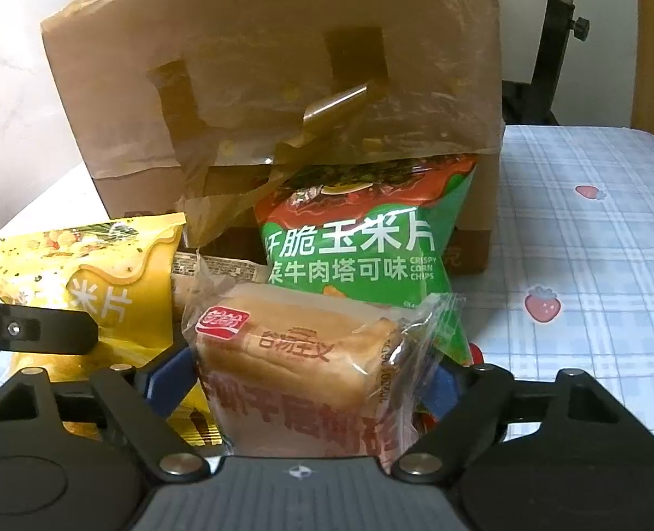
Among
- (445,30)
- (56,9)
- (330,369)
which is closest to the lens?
(330,369)

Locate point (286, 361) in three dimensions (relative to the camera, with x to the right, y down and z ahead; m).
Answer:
(-0.010, 0.025, 0.103)

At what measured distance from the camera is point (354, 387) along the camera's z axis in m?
0.10

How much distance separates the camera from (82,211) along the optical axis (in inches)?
17.78

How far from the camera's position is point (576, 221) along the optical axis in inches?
11.03

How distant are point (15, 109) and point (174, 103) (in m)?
1.02

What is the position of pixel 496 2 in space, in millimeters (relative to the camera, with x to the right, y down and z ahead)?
(83, -122, 150)

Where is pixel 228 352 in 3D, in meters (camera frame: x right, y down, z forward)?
(-0.027, 0.025, 0.109)

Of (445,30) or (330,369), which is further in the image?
(445,30)

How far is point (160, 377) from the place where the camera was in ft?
0.32

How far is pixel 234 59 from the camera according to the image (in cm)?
19.3

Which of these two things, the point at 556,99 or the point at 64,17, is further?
the point at 556,99

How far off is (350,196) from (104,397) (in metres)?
0.14

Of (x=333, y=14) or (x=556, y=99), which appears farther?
(x=556, y=99)

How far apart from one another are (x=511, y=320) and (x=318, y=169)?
0.470ft

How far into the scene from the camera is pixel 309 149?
0.21 meters

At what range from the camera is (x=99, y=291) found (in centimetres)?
16.7

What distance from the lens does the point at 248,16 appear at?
17.5 cm

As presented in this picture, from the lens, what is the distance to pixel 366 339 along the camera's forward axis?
102 millimetres

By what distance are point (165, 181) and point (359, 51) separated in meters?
0.16

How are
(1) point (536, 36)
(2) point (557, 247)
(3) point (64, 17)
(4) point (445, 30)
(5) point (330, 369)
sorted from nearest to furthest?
1. (5) point (330, 369)
2. (4) point (445, 30)
3. (3) point (64, 17)
4. (2) point (557, 247)
5. (1) point (536, 36)

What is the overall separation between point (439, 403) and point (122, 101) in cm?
25.0

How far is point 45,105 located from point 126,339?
1.09m
